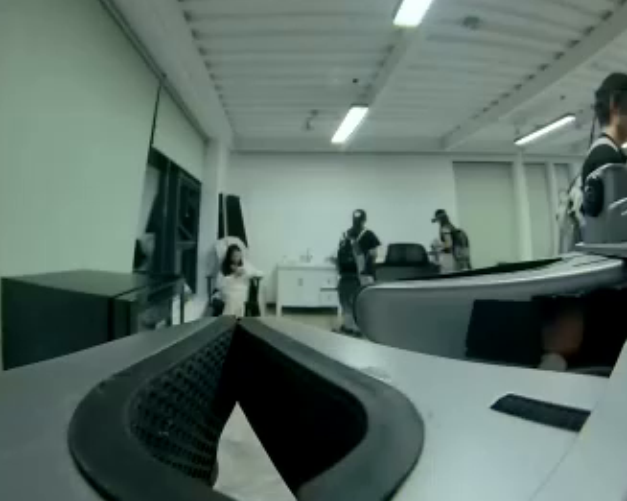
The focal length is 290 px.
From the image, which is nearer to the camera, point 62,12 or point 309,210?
point 62,12

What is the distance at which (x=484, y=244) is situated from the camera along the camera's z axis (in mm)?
4941

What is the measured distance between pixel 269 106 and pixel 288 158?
1175 mm

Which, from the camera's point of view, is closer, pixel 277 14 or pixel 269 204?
pixel 277 14

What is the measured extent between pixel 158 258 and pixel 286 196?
92.13 inches

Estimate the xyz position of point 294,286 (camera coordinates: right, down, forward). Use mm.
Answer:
(-285, 566, 4603)

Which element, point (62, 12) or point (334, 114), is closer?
point (62, 12)

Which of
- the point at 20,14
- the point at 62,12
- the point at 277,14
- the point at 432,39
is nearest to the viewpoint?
the point at 20,14

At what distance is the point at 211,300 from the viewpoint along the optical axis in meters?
3.469

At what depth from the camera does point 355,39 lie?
226.9 cm

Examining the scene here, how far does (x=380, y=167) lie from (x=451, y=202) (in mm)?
1383

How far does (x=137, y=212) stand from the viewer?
1974 millimetres

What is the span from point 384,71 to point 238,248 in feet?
8.768

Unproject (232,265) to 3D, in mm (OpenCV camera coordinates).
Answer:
(-989, 215, 3582)

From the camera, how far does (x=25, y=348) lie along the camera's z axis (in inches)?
20.87

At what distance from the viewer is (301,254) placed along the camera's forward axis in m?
4.632

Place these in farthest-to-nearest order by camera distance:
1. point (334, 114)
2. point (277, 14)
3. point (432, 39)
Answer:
point (334, 114) > point (432, 39) > point (277, 14)

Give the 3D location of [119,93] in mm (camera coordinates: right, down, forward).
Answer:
(-1272, -1033, 1444)

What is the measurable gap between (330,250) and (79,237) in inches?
148.47

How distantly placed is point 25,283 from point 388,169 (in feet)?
16.452

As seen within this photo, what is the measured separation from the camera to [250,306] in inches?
147.73

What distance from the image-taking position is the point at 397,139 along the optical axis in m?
4.818

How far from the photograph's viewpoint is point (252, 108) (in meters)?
3.551
